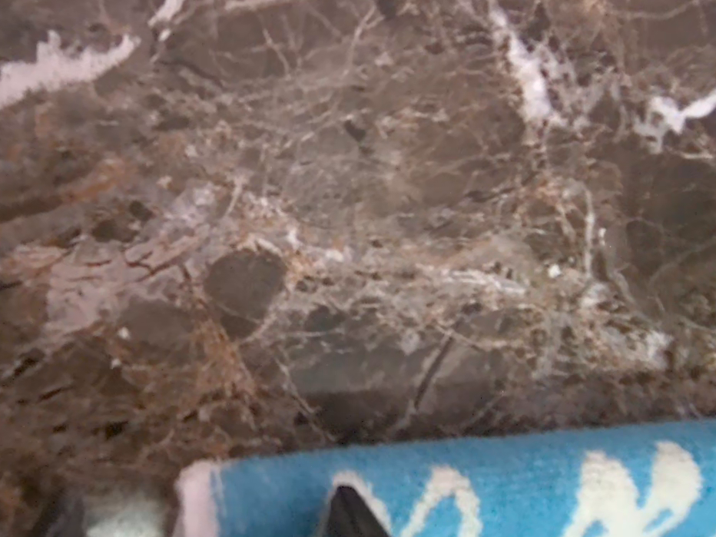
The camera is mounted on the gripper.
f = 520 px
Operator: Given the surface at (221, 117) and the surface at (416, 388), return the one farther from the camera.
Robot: surface at (416, 388)
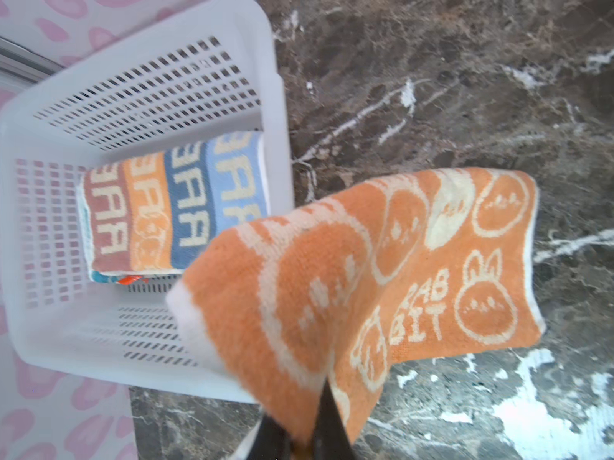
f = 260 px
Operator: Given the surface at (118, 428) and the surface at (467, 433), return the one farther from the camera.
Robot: surface at (118, 428)
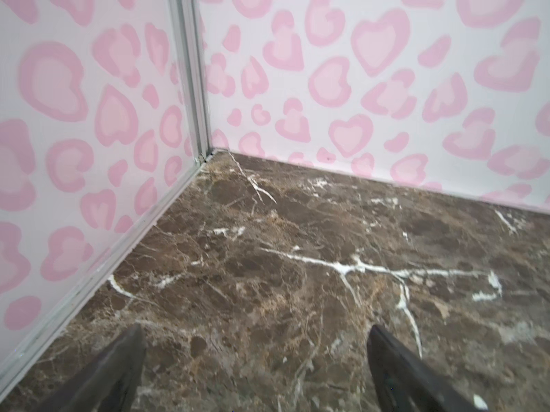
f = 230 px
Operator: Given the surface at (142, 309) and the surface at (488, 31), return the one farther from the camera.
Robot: surface at (488, 31)
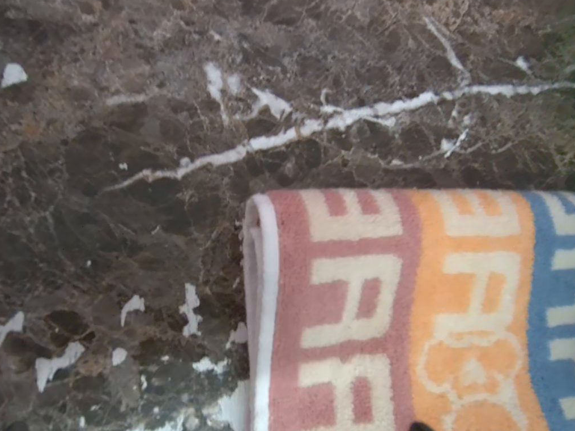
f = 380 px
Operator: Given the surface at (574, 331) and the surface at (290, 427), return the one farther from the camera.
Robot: surface at (574, 331)
